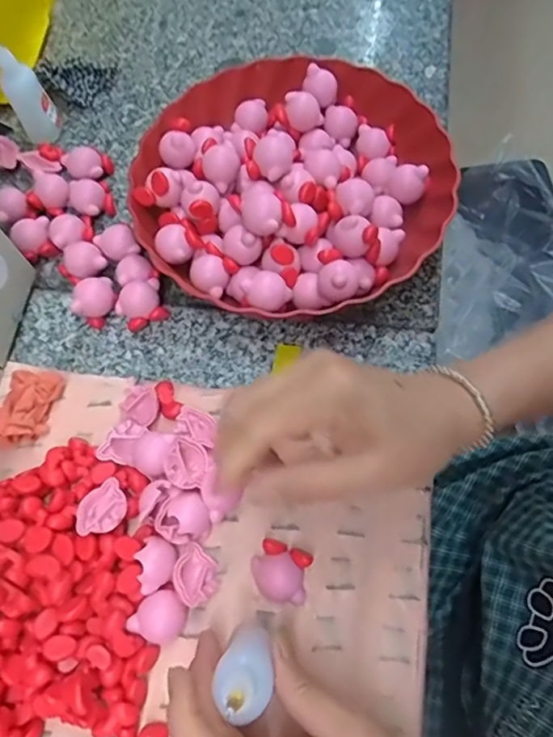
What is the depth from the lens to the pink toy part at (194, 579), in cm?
32.5
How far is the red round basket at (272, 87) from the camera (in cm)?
41.8
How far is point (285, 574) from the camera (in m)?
0.322
